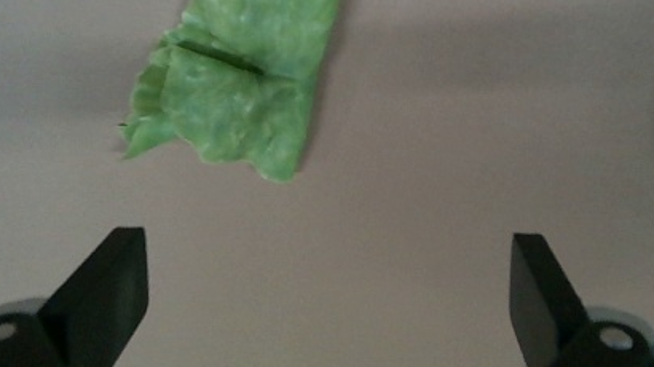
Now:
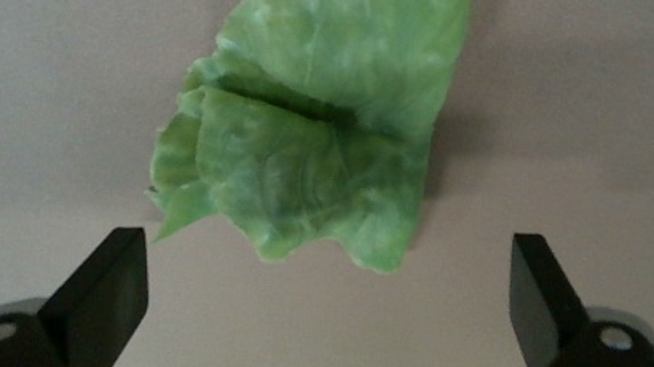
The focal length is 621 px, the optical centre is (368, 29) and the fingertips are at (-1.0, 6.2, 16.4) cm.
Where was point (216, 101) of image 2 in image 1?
[179, 54]
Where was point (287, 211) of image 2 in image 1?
[221, 127]
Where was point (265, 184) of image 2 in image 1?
[207, 110]
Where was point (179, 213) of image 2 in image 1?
[142, 140]
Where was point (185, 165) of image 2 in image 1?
[154, 98]
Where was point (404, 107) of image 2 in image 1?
[298, 59]
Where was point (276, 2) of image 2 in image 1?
out of view
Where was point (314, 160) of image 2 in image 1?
[240, 95]
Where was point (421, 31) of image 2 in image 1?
[310, 9]
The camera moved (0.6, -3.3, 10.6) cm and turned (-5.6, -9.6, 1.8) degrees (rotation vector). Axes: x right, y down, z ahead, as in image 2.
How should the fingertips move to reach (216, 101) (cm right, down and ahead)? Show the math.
Same point in image 1: (179, 54)
Lens distortion: small
With the camera's turn undone = (179, 54) rotated by (5.6, 9.6, -1.8) degrees = (288, -3)
Shift in y = -3 - 101 = -104 px
Pixels from centre = -3 - 29 = -32 px
Depth = (focal length · move down - pixels from centre · move ahead) / shift = (621 · (-3.3) - (-32) · 10.6) / (-104) = (-2049.3 - (-339.2)) / (-104) = -1710.1 / (-104) = 16.4 cm
Right of the camera = (x - centre x) · depth / focal length = (216 - 368) · 16.4 / 621 = -4.0 cm
Down from the camera = (y - centre y) · depth / focal length = (101 - 29) · 16.4 / 621 = 1.9 cm
Offset = (right, down, depth) - fingertips = (-4.0, 1.9, 16.4) - (-1.0, 6.2, 16.4) = (-3.0, -4.3, 0.0) cm
Between the fingers? no
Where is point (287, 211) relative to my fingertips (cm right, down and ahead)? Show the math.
Same point in image 1: (221, 127)
Lens distortion: small
With the camera's turn undone = (221, 127) rotated by (5.6, 9.6, -1.8) degrees = (331, 67)
Shift in y = 67 - 211 = -144 px
Pixels from centre = 67 - 29 = 38 px
Depth = (focal length · move down - pixels from centre · move ahead) / shift = (621 · (-3.3) - 38 · 10.6) / (-144) = (-2049.3 - 402.8) / (-144) = -2452.1 / (-144) = 17.0 cm
Right of the camera = (x - centre x) · depth / focal length = (287 - 368) · 17.0 / 621 = -2.2 cm
Down from the camera = (y - centre y) · depth / focal length = (211 - 29) · 17.0 / 621 = 5.0 cm
Offset = (right, down, depth) - fingertips = (-2.2, 5.0, 17.0) - (-1.0, 6.2, 16.4) = (-1.2, -1.2, 0.6) cm
Between the fingers? maybe
